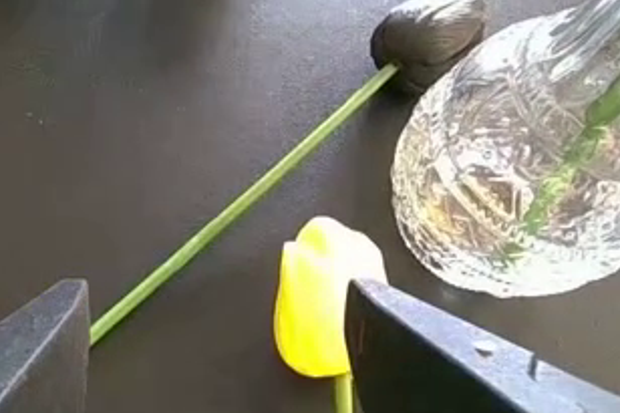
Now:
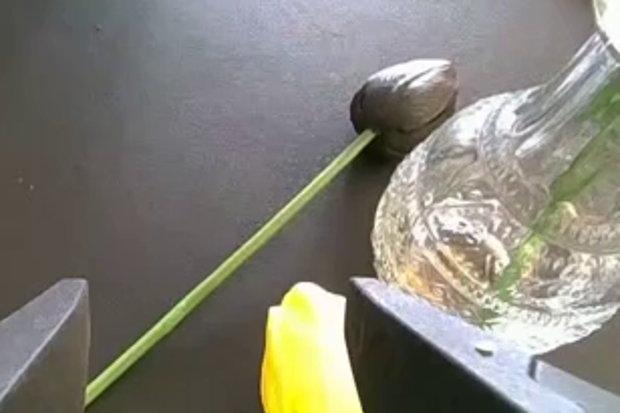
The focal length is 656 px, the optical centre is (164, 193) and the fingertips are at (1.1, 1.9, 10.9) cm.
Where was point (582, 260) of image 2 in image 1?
[615, 190]
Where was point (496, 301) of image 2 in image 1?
[521, 234]
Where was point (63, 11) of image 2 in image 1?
out of view
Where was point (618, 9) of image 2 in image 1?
out of view
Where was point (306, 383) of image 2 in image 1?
[321, 319]
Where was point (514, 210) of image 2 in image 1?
[545, 138]
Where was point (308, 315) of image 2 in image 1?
[325, 249]
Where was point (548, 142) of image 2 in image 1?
[586, 63]
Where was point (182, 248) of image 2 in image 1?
[195, 182]
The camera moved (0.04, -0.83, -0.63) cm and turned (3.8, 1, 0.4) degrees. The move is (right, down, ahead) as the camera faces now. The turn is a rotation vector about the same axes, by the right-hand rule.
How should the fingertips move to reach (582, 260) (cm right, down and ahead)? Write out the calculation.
In image 1: (615, 190)
Lens distortion: small
Corrected for the turn = (615, 190) rotated by (-3.8, -1, -0.4) degrees = (599, 230)
Parallax in y = 230 - 260 = -30 px
Pixels from centre = 230 - 193 = 37 px
Depth = (focal length * move down - pixels from centre * move ahead) / parallax = (656 * (-0.83) - 37 * (-0.63)) / (-30) = (-544.48 - (-23.31)) / (-30) = -521.17 / (-30) = 17.4 cm
Right of the camera = (x - centre x) * depth / focal length = (582 - 164) * 17.4 / 656 = 11.1 cm
Down from the camera = (y - centre y) * depth / focal length = (260 - 193) * 17.4 / 656 = 1.8 cm
Offset = (right, down, depth) - fingertips = (11.1, 1.8, 17.4) - (1.1, 1.9, 10.9) = (10.0, -0.1, 6.5) cm
Would the fingertips close on that exact spot? no
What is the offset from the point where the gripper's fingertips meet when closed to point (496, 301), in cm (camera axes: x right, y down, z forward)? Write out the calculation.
In image 1: (521, 234)
Lens distortion: small
Corrected for the turn = (521, 234) rotated by (-3.8, -1, -0.4) degrees = (509, 275)
Parallax in y = 275 - 301 = -26 px
Pixels from centre = 275 - 193 = 82 px
Depth = (focal length * move down - pixels from centre * move ahead) / parallax = (656 * (-0.83) - 82 * (-0.63)) / (-26) = (-544.48 - (-51.66)) / (-26) = -492.82 / (-26) = 19.0 cm
Right of the camera = (x - centre x) * depth / focal length = (496 - 164) * 19.0 / 656 = 9.6 cm
Down from the camera = (y - centre y) * depth / focal length = (301 - 193) * 19.0 / 656 = 3.1 cm
Offset = (right, down, depth) - fingertips = (9.6, 3.1, 19.0) - (1.1, 1.9, 10.9) = (8.5, 1.2, 8.1) cm
Would the fingertips close on that exact spot? no
